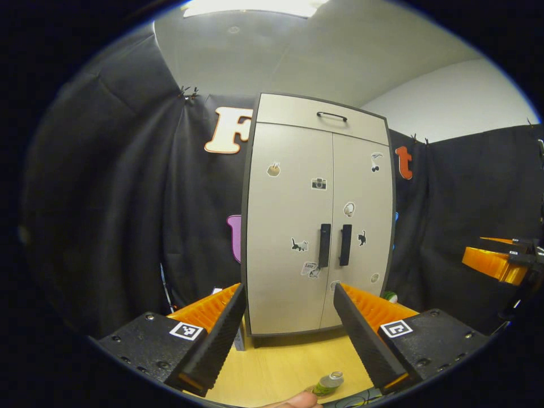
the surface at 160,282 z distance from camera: 52 cm
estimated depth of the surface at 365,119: 32 cm
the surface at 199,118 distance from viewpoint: 64 cm
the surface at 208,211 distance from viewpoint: 61 cm
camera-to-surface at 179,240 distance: 58 cm
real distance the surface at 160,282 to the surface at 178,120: 73 cm
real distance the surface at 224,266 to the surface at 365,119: 66 cm
